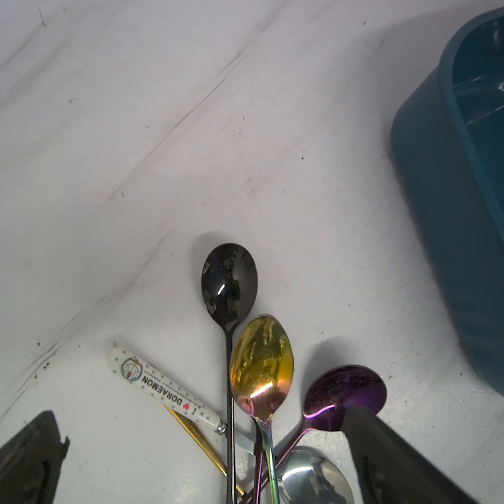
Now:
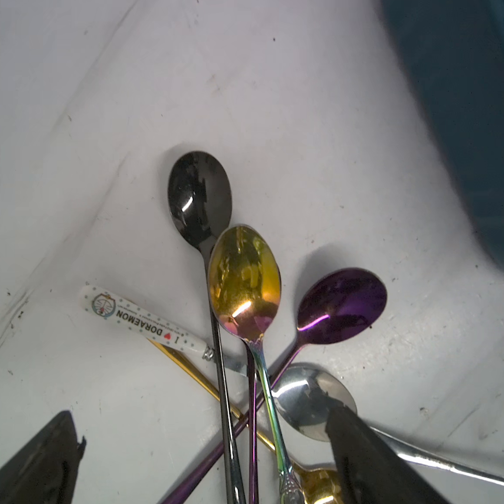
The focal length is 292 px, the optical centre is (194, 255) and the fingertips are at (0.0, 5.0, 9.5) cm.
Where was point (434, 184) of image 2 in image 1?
[427, 297]
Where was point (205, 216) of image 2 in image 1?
[234, 300]
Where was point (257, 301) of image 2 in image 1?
[273, 388]
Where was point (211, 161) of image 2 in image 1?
[246, 256]
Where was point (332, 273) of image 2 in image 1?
[340, 367]
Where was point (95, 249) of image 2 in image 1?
[127, 313]
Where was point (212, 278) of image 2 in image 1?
[236, 361]
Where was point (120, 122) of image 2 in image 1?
[166, 204]
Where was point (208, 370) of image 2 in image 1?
[218, 443]
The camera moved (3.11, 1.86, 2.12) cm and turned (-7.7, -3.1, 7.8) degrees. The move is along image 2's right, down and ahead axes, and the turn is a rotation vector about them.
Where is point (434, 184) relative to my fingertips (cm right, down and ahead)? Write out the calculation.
In image 1: (427, 297)
Lens distortion: small, but non-square pixels can throw off triangulation
Depth ≈ 18.3 cm
Right of the camera ≈ 15.0 cm
Down from the camera ≈ -4.2 cm
From the fingertips = (right, down, depth) - fingertips = (15.0, -4.2, 18.3) - (0.0, 5.0, 9.5) = (15.0, -9.2, 8.8) cm
If I closed now, would that point be between the fingertips? no
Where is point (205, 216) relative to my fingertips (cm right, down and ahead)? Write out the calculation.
In image 1: (234, 300)
Lens distortion: small
With the camera's turn undone = (234, 300) rotated by (7.7, 3.1, -7.8) degrees = (253, 254)
Parallax in x = 253 - 205 = 48 px
Pixels from centre = 253 - 194 = 59 px
Depth = (focal length · move right - pixels from centre · move ahead) / parallax = (292 · 3.11 - 59 · 2.12) / 48 = (908.12 - 125.08) / 48 = 783.04 / 48 = 16.3 cm
Right of the camera ≈ 0.6 cm
Down from the camera ≈ -2.0 cm
From the fingertips = (right, down, depth) - fingertips = (0.6, -2.0, 16.3) - (0.0, 5.0, 9.5) = (0.6, -7.0, 6.8) cm
If I closed now, would that point be between the fingertips? no
